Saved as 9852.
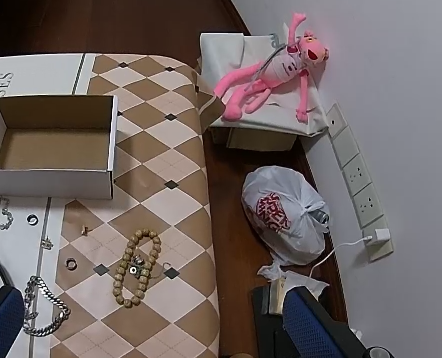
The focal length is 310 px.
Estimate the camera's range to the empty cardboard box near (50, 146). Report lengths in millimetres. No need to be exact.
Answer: 389 mm
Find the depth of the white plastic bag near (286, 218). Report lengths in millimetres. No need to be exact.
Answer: 763 mm
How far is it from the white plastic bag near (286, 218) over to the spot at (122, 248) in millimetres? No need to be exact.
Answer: 501 mm
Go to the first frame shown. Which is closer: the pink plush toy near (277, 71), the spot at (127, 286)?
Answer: the spot at (127, 286)
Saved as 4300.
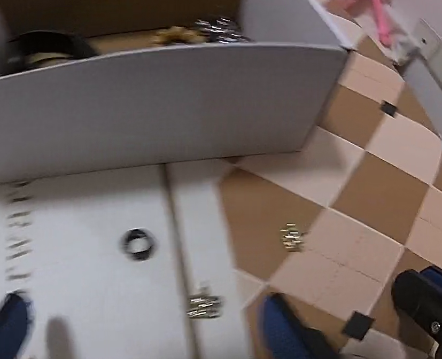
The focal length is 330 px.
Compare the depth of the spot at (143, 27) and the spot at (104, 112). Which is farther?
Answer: the spot at (143, 27)
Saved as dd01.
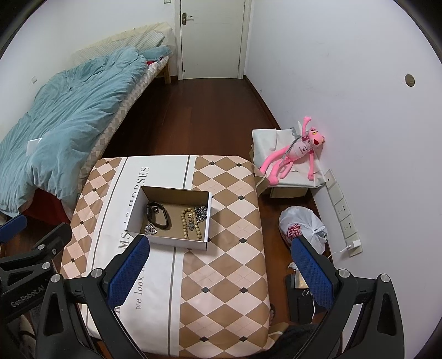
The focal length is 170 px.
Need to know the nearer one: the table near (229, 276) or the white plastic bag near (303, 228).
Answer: the table
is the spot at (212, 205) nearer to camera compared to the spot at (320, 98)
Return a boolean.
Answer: true
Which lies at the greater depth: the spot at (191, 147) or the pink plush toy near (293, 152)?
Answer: the spot at (191, 147)
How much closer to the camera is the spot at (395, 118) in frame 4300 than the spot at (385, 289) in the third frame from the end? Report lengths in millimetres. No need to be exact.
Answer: 459 mm
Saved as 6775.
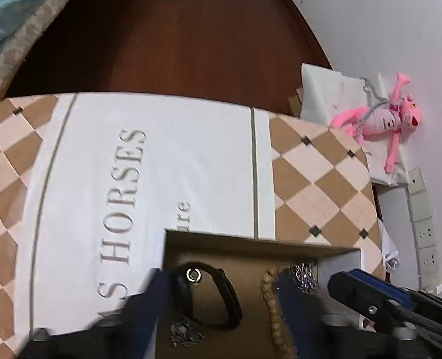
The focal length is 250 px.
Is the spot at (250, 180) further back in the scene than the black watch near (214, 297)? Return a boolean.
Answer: true
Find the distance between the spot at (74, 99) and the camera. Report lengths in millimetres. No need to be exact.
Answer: 256 mm
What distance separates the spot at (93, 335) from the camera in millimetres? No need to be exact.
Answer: 64 mm
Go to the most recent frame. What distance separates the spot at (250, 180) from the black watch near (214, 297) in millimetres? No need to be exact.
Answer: 130 mm
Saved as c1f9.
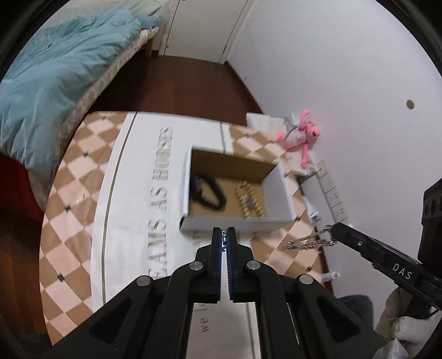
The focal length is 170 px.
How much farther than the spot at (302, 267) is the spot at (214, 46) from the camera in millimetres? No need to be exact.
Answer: 1389 mm
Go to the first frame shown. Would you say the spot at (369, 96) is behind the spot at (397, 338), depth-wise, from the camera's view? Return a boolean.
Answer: true
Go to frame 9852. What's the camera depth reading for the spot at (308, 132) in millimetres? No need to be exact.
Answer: 937 mm
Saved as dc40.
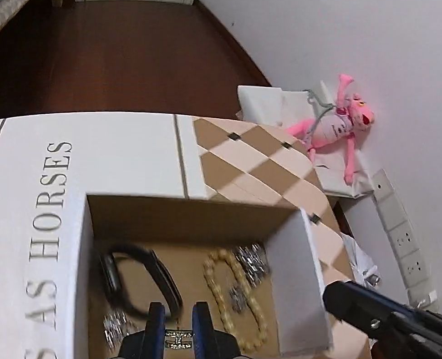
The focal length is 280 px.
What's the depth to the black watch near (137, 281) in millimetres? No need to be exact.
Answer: 217 mm
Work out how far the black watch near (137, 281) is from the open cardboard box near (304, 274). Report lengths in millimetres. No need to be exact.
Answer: 142 mm
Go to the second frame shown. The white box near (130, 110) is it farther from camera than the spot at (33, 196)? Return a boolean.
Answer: false
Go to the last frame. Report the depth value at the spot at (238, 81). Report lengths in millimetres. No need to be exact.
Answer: 1386 mm
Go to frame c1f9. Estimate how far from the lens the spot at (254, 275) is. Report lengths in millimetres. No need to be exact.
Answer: 71 mm
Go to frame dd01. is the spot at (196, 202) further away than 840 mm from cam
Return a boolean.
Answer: false
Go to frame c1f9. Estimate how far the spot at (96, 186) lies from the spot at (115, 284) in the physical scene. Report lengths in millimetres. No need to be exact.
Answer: 170 mm
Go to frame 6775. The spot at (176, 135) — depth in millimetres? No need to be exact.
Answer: 269 mm
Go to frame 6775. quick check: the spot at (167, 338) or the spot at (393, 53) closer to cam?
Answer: the spot at (167, 338)
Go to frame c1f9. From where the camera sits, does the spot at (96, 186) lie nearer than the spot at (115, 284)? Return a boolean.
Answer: false
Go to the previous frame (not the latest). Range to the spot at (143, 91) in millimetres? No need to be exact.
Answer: 1106 mm
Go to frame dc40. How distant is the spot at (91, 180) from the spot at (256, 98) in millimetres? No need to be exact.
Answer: 751 mm
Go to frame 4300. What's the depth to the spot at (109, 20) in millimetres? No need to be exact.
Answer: 198 mm
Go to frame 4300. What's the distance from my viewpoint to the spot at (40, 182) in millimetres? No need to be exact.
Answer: 148 mm
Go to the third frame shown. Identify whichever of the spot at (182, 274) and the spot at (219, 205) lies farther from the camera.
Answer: the spot at (219, 205)
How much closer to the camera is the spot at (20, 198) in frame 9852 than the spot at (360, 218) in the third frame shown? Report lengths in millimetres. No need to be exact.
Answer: 183 mm
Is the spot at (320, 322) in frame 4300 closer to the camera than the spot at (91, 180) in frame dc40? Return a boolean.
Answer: true
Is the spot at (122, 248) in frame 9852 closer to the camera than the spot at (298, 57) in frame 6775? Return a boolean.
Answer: true
